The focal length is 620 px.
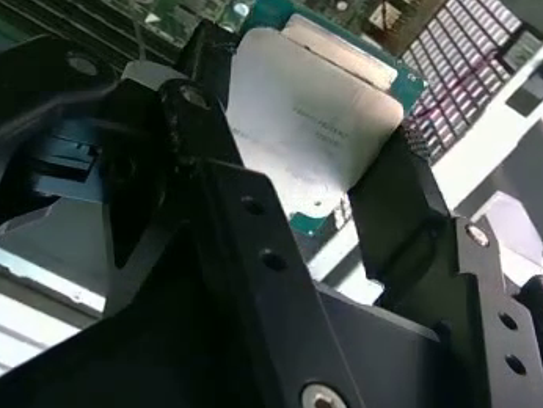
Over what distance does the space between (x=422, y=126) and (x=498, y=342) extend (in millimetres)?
152

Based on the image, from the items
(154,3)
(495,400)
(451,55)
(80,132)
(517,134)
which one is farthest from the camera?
(154,3)

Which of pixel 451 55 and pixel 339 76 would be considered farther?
pixel 451 55

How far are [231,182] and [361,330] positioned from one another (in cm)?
2.8

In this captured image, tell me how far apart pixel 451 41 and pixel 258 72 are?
0.477 feet

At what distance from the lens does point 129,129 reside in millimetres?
106

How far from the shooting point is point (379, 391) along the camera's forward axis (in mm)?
82

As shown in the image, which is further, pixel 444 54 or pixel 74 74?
pixel 444 54

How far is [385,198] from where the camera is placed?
0.14m

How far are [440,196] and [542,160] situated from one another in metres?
0.19

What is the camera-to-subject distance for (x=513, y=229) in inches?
16.44

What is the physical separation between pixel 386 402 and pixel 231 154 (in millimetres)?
44

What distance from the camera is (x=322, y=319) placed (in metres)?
0.08

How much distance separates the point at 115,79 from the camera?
10.8cm

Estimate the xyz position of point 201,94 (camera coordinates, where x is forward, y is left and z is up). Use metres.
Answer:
(0.115, 0.013, 0.020)

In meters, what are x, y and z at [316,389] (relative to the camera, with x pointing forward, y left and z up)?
(0.068, -0.005, -0.019)

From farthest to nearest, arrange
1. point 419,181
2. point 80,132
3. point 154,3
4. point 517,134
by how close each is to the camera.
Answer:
1. point 154,3
2. point 517,134
3. point 419,181
4. point 80,132

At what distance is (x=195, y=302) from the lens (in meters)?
0.08

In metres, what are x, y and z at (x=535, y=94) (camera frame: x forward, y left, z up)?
(0.183, -0.079, 0.033)

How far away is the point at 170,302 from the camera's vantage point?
8.0cm

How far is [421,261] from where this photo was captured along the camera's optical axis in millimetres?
125

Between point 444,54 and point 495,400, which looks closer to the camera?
point 495,400

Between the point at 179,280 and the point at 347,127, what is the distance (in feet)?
0.25
